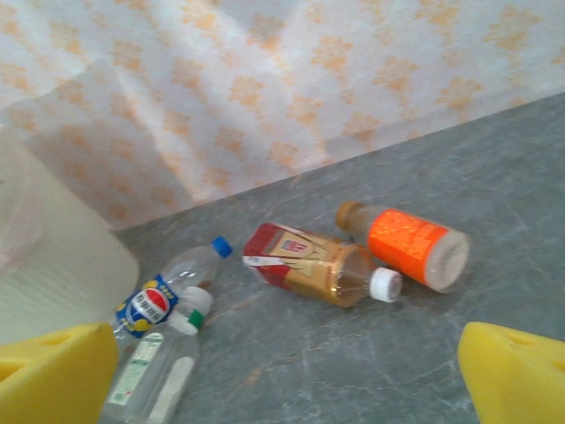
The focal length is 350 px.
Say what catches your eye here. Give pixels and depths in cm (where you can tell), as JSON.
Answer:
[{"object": "clear bottle", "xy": [150, 371]}, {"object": "Pepsi bottle", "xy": [168, 296], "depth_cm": 45.4}, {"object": "orange-label bottle", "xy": [410, 247], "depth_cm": 31.3}, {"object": "red-label bottle", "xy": [305, 265], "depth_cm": 35.4}]

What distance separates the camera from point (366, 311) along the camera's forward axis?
13.97 inches

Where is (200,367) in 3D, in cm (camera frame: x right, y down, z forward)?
(-10.0, 18.6, 40.2)

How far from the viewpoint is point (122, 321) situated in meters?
0.444

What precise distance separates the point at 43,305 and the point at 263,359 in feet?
1.064

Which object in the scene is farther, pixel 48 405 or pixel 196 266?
pixel 196 266

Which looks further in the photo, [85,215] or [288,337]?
[85,215]

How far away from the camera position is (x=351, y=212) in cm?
40.8

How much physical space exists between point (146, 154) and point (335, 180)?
364mm

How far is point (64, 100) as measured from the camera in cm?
59.5

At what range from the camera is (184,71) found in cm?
52.6

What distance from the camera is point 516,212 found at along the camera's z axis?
0.354 m

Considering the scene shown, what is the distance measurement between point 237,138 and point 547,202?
0.442 metres

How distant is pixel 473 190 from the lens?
400 mm

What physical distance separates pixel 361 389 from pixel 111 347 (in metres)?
0.269

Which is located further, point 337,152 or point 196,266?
point 337,152

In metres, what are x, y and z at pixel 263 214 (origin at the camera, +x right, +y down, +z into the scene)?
(-0.037, 0.008, 0.566)

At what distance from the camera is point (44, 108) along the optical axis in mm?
613
